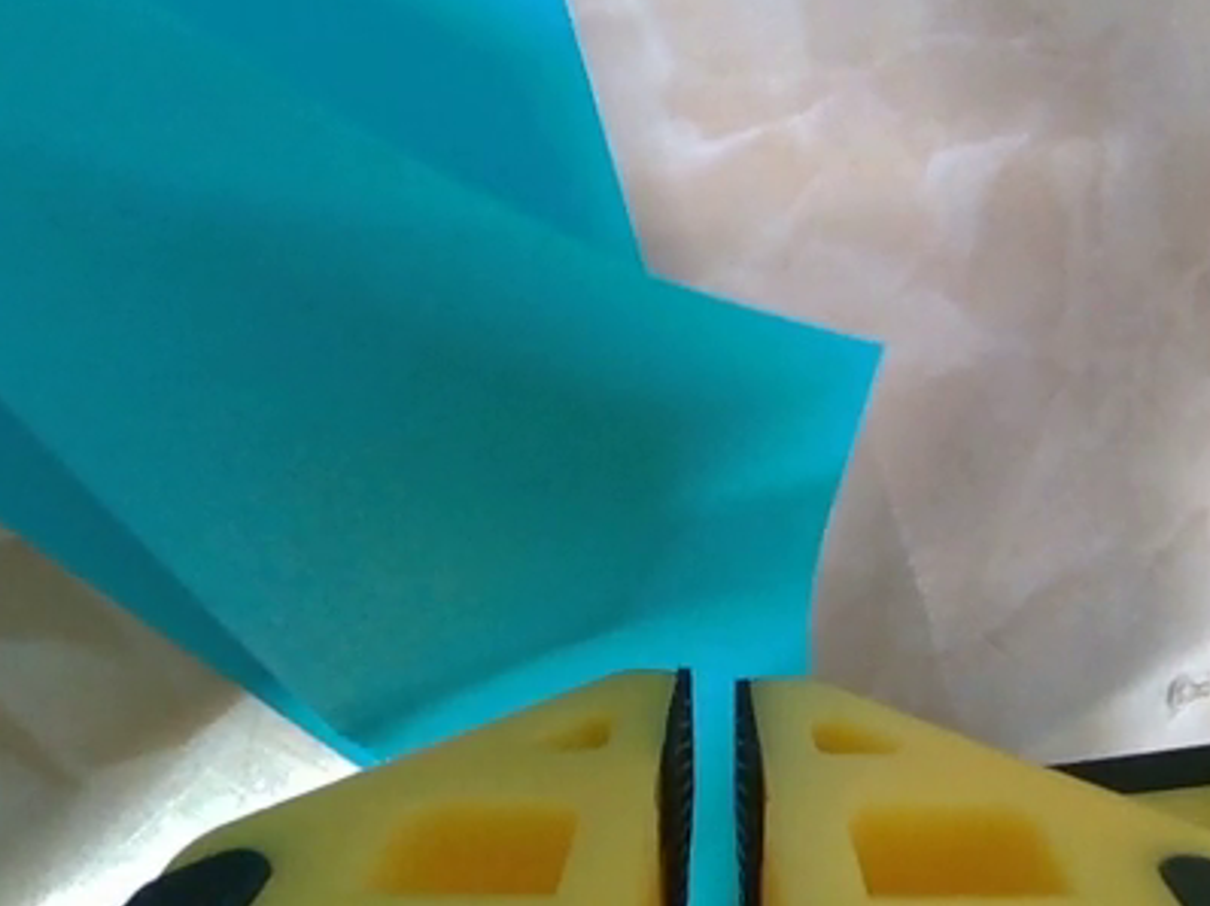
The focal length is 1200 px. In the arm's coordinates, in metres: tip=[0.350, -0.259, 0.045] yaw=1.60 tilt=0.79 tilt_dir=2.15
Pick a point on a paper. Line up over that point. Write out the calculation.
Paper: at (190, 211)
Going straight down, the gripper lands at: (526, 635)
Gap right in the image ≈ -0.030 m
Gap up in the image ≈ 0.041 m
Image right, in the arm's axes = (cos(yaw), sin(yaw)) = (cos(1.60), sin(1.60)) = (-0.029, 1.000)
Image up, in the arm's axes = (-sin(yaw), cos(yaw)) = (-1.000, -0.029)
Move = gap right · image right + gap up · image up = -0.030 · (-0.029, 1.000) + 0.041 · (-1.000, -0.029) = (-0.040, -0.031) m
Target = tip + move = (0.350, -0.259) + (-0.040, -0.031) = (0.310, -0.290) m
Distance to move = √((-0.040)² + (-0.031)²) = 0.051 m
Already lined up (within 0.02 m)? 0.051 ≥ 0.02, so no
